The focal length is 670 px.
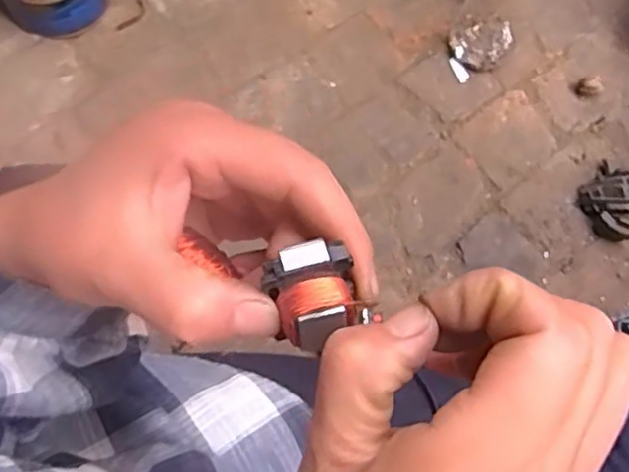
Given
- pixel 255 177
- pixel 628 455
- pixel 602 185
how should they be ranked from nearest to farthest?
pixel 255 177, pixel 628 455, pixel 602 185

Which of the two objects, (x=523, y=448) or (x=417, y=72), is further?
(x=417, y=72)

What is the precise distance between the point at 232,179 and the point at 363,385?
0.08 meters

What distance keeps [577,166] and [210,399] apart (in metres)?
0.63

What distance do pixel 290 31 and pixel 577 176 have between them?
1.497 feet

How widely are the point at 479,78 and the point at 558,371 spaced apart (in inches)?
33.12

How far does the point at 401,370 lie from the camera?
0.18 meters

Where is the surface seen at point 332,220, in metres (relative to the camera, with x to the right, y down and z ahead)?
(0.006, -0.005, 0.207)

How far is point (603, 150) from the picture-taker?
0.92 m

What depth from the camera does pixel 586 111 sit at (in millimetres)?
930

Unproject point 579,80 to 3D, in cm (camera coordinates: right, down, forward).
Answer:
(37.2, -21.8, 93.1)

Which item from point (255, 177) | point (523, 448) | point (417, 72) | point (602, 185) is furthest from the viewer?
point (417, 72)

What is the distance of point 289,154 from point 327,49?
2.611 ft

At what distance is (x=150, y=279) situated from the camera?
200 mm

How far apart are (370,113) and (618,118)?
0.34m

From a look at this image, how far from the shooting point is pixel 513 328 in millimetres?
172

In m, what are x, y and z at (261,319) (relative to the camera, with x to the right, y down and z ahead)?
(-0.016, 0.025, 0.201)

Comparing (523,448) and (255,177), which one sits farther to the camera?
(255,177)

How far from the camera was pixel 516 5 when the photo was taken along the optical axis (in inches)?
37.92

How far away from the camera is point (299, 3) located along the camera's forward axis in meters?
0.99

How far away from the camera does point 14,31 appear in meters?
0.97

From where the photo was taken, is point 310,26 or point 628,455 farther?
point 310,26

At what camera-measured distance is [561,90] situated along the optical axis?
937 millimetres
